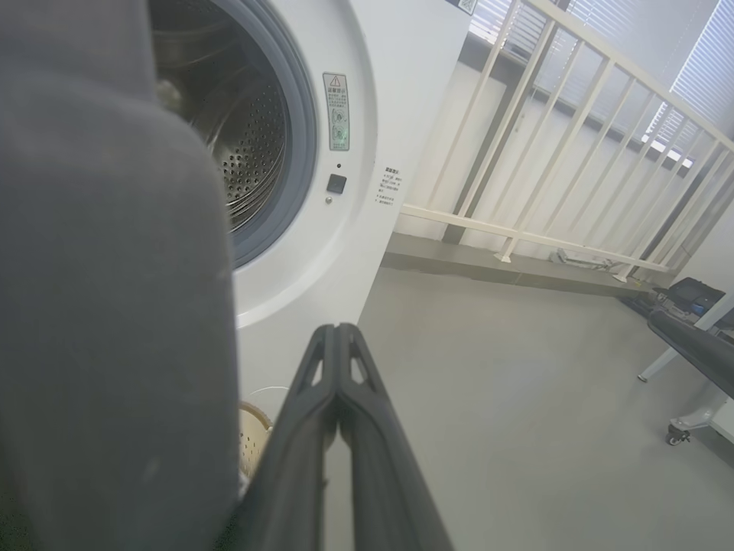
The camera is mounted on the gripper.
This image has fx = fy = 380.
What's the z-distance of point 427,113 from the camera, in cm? 44.9 centimeters, roughly.
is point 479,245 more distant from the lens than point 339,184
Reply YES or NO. YES
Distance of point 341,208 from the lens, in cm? The depth is 49.1 centimeters.
